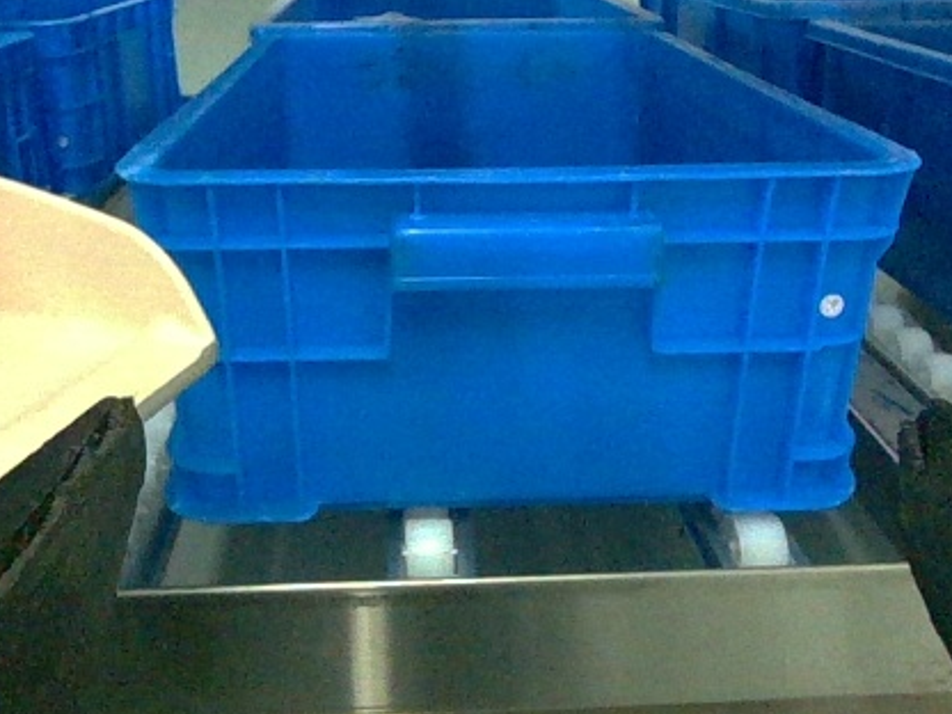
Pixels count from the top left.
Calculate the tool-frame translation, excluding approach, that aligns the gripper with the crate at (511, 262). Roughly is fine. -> Move the gripper 2 cm to the right and 11 cm down.
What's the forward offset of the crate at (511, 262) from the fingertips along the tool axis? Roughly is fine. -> About 22 cm, forward only.
